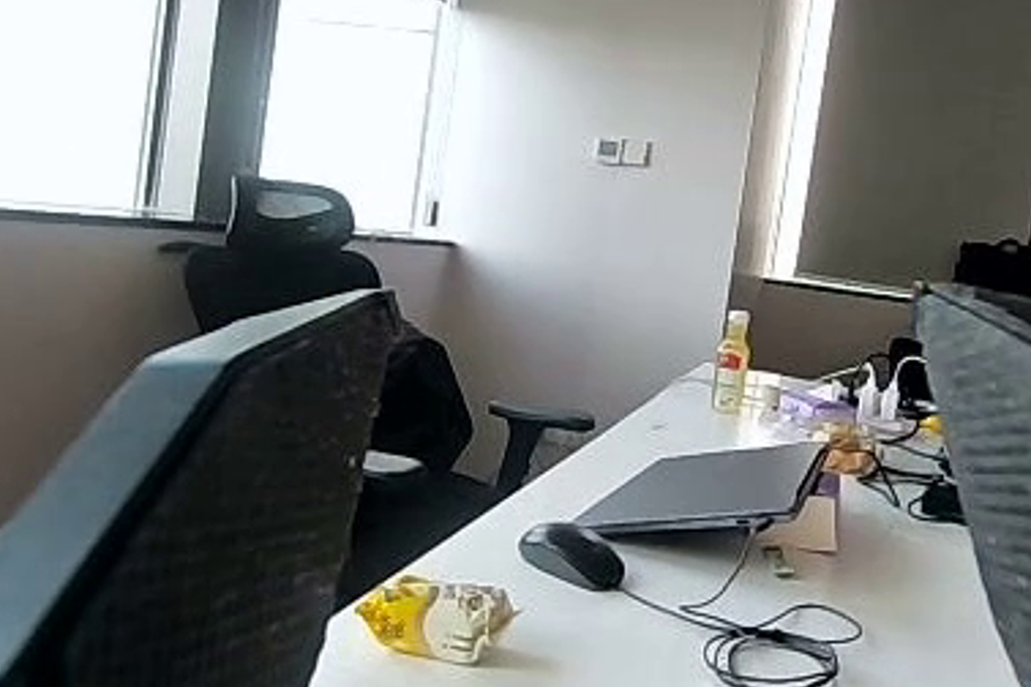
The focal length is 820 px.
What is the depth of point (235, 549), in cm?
6.7
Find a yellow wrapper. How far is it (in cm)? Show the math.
Location: (424, 617)
Endpoints: (356, 608), (504, 629)
Size in pixels = √((504 − 356)² + (629 − 608)²) = 149 px
Physical size ≈ 10.2 cm
Distance from the camera = focal length × physical size ÷ size in pixels = 820 × 10.2 ÷ 149 = 56.1 cm
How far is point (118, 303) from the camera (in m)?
1.382
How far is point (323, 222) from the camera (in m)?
1.715
